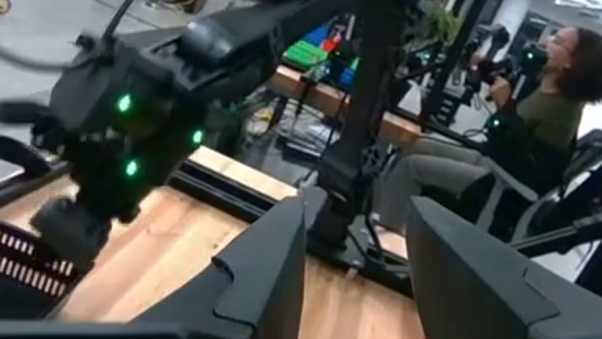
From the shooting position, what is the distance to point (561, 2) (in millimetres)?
4559

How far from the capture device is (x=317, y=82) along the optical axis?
1.73m

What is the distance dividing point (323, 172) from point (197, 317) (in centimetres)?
68.3

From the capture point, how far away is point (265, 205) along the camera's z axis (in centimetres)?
80.7

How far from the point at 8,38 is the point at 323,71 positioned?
2.71 m

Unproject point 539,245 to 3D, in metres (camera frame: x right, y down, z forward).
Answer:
(0.326, 0.103, 0.693)

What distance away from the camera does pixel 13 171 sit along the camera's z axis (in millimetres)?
653

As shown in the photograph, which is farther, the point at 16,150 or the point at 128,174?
the point at 16,150

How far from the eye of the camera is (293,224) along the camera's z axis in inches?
3.53

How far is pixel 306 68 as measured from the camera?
1825mm

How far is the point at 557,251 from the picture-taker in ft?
2.27

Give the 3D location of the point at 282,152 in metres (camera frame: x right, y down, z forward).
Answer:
(-0.096, -0.098, 2.794)

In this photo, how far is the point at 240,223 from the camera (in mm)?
767

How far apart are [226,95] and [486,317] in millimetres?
365

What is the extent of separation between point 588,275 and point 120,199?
2.004 feet

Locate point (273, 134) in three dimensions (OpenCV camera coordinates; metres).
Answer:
(-0.149, -0.194, 2.815)

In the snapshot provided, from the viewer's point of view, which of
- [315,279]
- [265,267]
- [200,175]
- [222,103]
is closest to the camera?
[265,267]

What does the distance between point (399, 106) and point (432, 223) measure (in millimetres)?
1685

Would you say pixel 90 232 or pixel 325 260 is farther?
pixel 325 260

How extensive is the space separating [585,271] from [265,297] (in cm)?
75.0

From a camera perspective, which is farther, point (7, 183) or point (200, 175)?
point (200, 175)

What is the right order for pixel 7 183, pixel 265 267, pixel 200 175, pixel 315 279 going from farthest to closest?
pixel 200 175 → pixel 315 279 → pixel 7 183 → pixel 265 267

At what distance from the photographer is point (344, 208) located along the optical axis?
2.427ft
